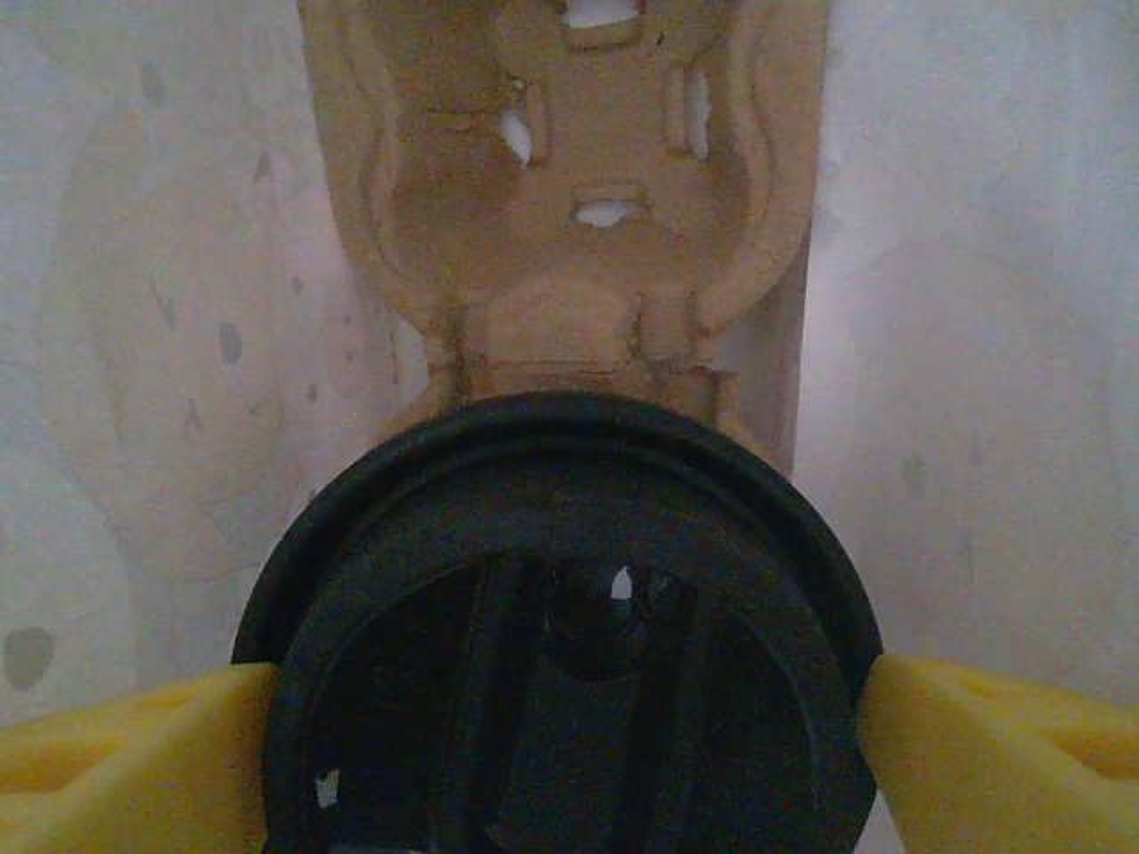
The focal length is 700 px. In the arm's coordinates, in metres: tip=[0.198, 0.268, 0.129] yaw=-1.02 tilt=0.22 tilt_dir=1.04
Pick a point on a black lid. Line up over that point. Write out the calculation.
Black lid: at (456, 609)
Where the gripper would land: (580, 682)
Offset right in the picture ≈ -0.015 m
Offset up in the picture ≈ 0.013 m
Picture right, in the arm's axes = (cos(yaw), sin(yaw)) = (cos(-1.02), sin(-1.02)) = (0.523, -0.852)
Picture up, in the arm's axes = (-sin(yaw), cos(yaw)) = (0.852, 0.523)
Move = offset right · picture right + offset up · picture up = -0.015 · (0.523, -0.852) + 0.013 · (0.852, 0.523) = (0.003, 0.020) m
Target = tip + move = (0.198, 0.268) + (0.003, 0.020) = (0.201, 0.288) m
Length of the move = √(0.003² + 0.020²) = 0.02022 m
Lined up before the move (within 0.02 m)? 0.02022 ≥ 0.02, so no
